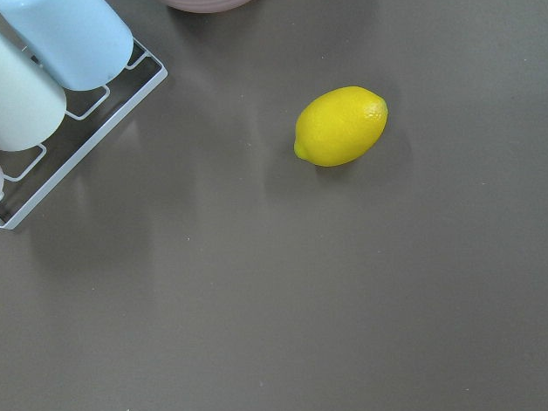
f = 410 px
i need the depth for the cup rack at (89, 147)
40.7 cm
Which is nearer to us in this shot, the spot at (232, 11) or the spot at (126, 53)?
the spot at (126, 53)
How far does the camera sit from the spot at (501, 150)?
38.9 cm
